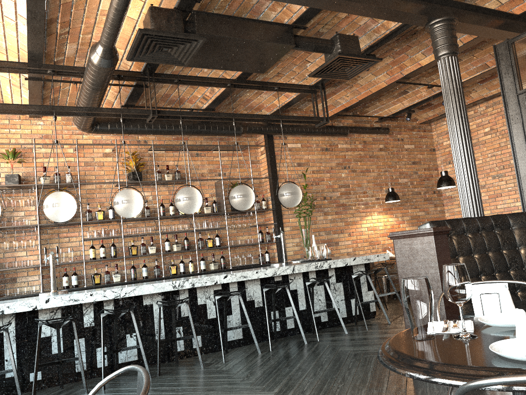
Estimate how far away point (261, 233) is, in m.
8.007
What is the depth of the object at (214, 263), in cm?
756.4
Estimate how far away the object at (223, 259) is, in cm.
765.8
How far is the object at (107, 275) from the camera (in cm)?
680.3
